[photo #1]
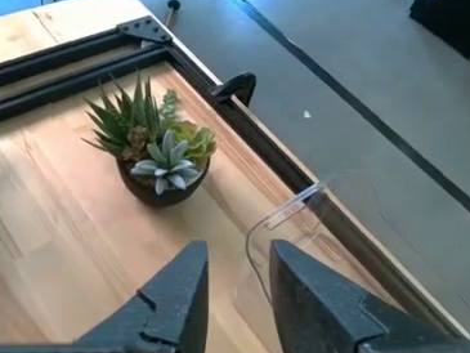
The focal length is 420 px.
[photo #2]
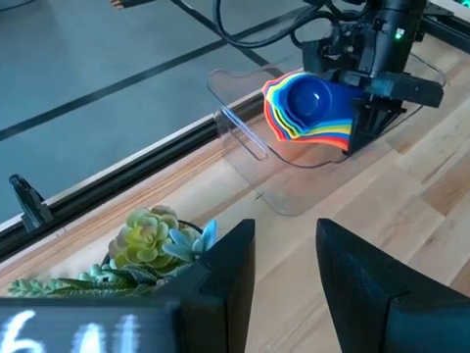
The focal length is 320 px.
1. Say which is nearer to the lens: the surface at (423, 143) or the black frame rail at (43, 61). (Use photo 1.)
the black frame rail at (43, 61)
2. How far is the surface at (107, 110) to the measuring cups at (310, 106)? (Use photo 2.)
1.65 m
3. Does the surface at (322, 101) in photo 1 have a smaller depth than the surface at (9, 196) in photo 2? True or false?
false
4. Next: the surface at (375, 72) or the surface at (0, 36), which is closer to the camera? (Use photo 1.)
the surface at (0, 36)
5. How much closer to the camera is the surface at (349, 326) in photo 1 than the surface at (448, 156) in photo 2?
0.36 m
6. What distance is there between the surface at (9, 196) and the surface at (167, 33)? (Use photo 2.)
1.44 m
